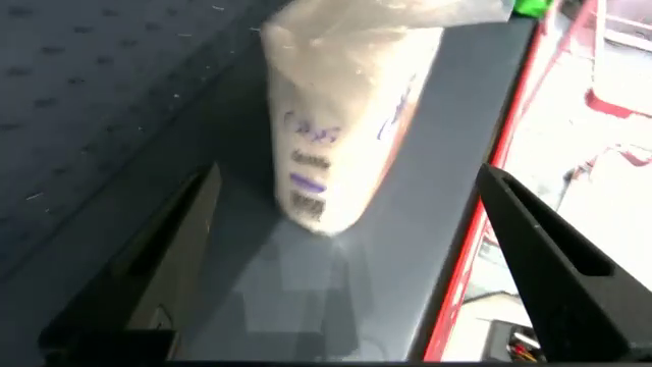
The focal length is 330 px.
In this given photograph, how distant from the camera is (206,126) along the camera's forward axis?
0.337 m

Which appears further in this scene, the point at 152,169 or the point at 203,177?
the point at 152,169

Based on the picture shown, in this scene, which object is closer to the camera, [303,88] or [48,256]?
[303,88]

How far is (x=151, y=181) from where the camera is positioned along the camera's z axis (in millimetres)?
308

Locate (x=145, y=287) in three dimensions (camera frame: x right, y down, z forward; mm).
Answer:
(-40, 22, 73)

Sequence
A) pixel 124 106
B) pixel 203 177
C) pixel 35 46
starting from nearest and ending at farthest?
pixel 203 177
pixel 35 46
pixel 124 106

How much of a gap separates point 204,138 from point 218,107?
40mm

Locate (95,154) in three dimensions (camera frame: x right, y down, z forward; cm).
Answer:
(-20.1, -2.9, 28.9)

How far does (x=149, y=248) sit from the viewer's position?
0.086 m

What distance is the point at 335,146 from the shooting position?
6.70 inches

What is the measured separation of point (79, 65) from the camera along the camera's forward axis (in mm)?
254

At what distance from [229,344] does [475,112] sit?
301mm

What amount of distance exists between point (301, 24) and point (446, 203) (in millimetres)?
205

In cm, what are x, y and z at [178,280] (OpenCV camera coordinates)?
(-3.9, 2.5, 9.0)

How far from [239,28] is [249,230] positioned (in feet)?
0.769

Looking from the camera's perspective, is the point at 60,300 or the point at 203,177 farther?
the point at 60,300

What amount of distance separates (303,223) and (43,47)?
0.726 feet

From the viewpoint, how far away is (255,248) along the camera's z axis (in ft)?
0.891

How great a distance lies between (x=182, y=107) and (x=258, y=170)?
0.381ft

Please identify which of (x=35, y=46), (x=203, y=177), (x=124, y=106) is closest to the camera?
(x=203, y=177)

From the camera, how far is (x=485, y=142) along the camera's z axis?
1.055 ft

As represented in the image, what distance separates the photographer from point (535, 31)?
409 millimetres

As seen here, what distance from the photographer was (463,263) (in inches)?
10.69
